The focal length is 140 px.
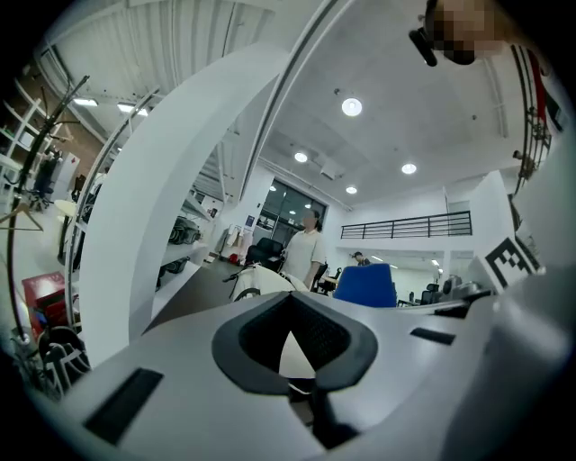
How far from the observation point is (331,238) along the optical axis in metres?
7.181

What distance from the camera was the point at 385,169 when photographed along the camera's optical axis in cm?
491.4

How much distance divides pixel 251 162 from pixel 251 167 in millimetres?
231

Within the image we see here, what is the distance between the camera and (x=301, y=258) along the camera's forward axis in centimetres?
147.2

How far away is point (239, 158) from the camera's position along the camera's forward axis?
229.0 centimetres

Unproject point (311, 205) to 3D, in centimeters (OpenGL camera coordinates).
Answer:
(129.7, 111.8, -730.2)

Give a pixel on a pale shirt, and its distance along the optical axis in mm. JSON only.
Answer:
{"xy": [306, 248], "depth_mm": 1494}

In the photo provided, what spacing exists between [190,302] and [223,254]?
5.441m

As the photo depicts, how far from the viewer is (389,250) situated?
474.1 cm

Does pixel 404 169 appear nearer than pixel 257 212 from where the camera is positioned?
Yes

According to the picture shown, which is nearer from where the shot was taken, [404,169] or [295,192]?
[404,169]

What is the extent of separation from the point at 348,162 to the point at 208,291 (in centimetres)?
667.4

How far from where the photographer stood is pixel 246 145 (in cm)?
190.7

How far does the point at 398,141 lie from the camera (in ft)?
11.823

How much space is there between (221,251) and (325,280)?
13.385 ft

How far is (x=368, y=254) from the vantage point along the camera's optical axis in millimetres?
6137

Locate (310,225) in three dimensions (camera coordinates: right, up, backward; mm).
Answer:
(267, 7, -1570)

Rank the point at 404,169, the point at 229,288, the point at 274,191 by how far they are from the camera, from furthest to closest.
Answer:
the point at 274,191 → the point at 404,169 → the point at 229,288
